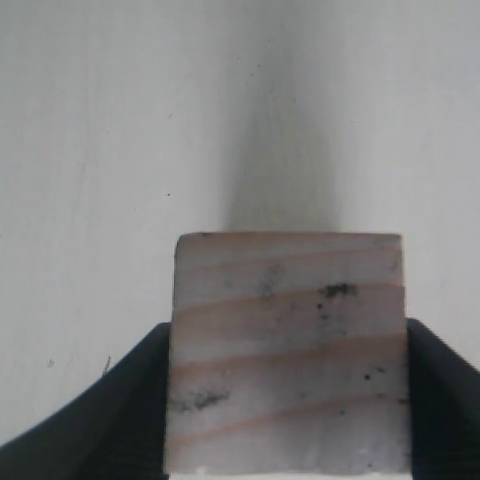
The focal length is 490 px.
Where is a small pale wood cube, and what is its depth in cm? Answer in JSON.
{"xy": [288, 352], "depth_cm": 9.8}
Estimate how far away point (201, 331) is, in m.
0.10
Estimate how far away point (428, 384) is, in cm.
9.1
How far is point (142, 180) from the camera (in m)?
0.32
